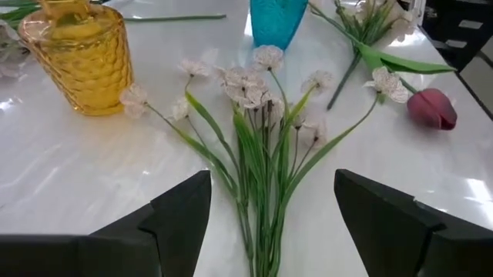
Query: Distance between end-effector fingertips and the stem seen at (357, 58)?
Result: 293 mm
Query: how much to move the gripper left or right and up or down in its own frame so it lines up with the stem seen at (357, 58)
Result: 135 mm right / 46 mm up
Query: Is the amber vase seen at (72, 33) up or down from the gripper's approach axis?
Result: up
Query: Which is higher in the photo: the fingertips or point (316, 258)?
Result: the fingertips
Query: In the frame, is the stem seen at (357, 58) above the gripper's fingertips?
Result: yes
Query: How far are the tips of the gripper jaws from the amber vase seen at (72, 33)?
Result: 180 mm
